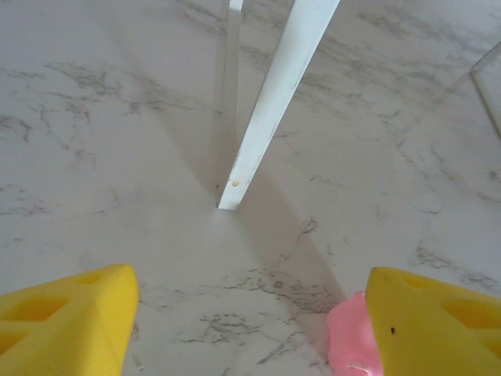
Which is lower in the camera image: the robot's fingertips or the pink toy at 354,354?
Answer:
In the camera image, the pink toy at 354,354 appears lower than the robot's fingertips.
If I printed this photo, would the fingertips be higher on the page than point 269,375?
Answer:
Yes.
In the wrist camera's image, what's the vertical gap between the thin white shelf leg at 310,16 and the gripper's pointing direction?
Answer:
Looks like 7.2 cm up.
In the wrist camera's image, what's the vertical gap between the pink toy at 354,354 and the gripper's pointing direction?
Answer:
Looks like 6.9 cm down.
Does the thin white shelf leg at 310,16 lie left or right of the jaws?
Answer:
The answer is right.
